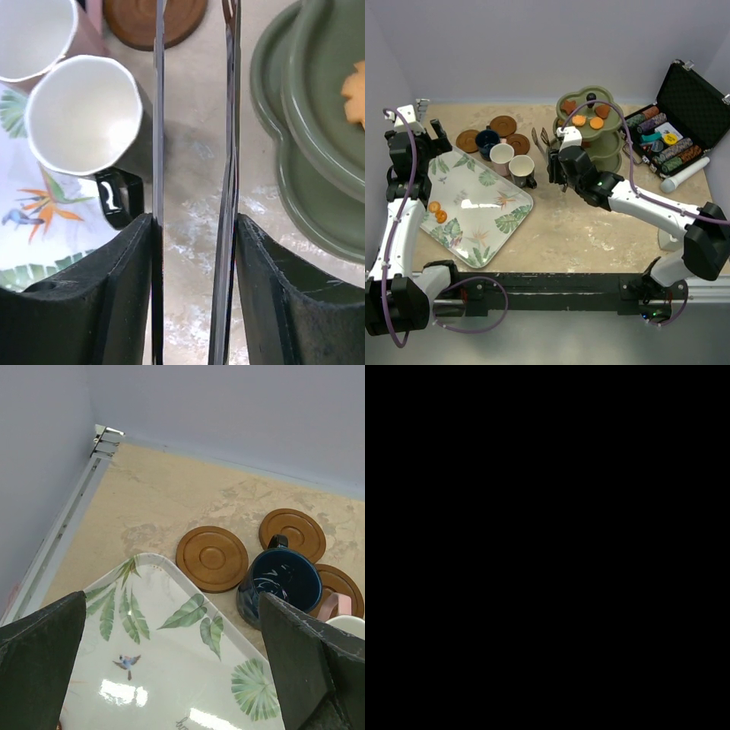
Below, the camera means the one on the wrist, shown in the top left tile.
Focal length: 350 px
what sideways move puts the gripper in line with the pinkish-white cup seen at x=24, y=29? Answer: Should be 13.6 cm left.
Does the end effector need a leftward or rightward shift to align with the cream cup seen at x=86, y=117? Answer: I'm going with left.
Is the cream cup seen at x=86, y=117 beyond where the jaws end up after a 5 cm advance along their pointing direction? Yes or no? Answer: yes
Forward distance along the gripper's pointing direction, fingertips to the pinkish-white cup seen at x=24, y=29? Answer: Still 18.3 cm.
